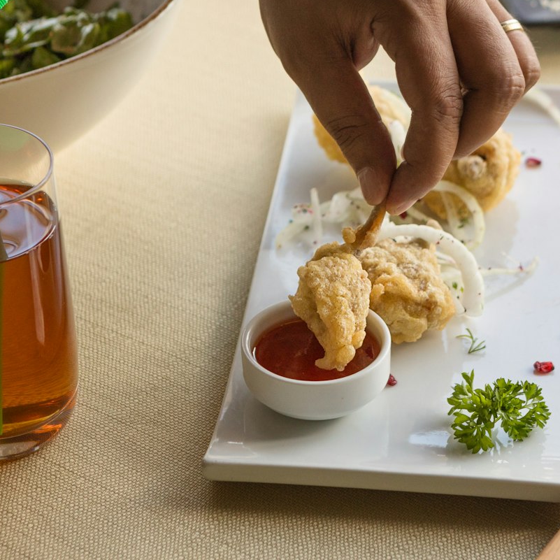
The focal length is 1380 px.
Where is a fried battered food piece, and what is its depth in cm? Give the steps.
Position in the image: (333, 302)
Opposite edges: (331, 243), (339, 369)
Apparent size = √((339 − 331)² + (369 − 243)²) = 126 px
Physical size ≈ 5.0 cm
Distance = focal length × physical size ÷ apparent size = 1380 × 5.0 ÷ 126 = 54.8 cm
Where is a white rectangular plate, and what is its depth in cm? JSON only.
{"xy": [441, 358], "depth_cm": 57.2}
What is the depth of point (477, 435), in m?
0.519
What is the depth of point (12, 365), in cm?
50.3
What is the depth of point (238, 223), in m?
0.668
